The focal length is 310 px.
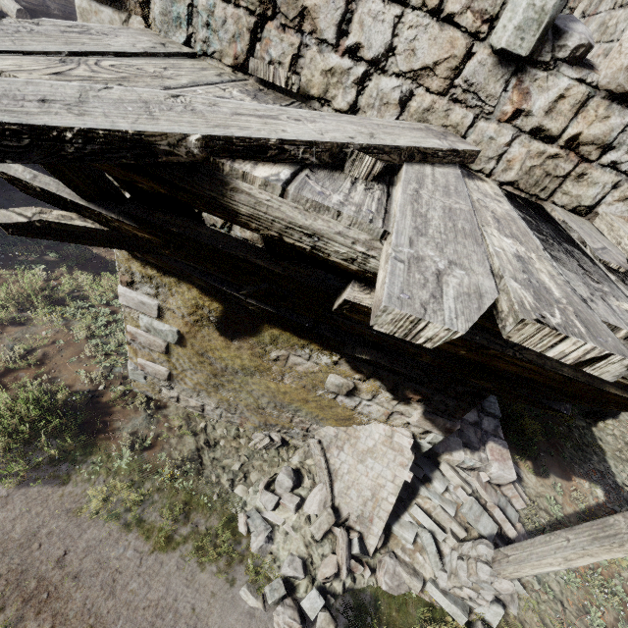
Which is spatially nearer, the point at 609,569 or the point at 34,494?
the point at 34,494

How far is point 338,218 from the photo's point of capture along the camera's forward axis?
4.66 feet

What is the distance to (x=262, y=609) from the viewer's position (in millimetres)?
4734

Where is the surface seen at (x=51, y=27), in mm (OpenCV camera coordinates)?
(-1602, -1745, 1916)

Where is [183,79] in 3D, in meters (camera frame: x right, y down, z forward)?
(-0.90, -1.61, 2.16)

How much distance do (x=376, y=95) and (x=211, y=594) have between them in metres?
6.77

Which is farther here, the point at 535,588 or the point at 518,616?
the point at 535,588

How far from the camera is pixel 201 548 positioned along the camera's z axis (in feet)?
16.8

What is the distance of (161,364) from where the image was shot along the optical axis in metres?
6.06

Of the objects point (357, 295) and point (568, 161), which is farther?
point (568, 161)

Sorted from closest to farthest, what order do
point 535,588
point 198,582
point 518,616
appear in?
point 198,582 < point 518,616 < point 535,588

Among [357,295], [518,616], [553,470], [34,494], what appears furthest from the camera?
[553,470]

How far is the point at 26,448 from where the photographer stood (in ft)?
18.4

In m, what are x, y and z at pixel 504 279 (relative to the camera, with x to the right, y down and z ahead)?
(0.81, -0.15, 1.34)

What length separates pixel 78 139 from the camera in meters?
1.09

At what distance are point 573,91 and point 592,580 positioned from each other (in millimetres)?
8789

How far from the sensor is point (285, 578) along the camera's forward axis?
5086mm

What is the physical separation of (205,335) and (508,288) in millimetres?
4754

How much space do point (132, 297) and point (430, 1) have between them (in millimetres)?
5045

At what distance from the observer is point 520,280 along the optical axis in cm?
140

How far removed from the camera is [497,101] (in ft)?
8.54

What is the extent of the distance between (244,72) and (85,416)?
6773 millimetres

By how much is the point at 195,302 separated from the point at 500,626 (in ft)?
24.7
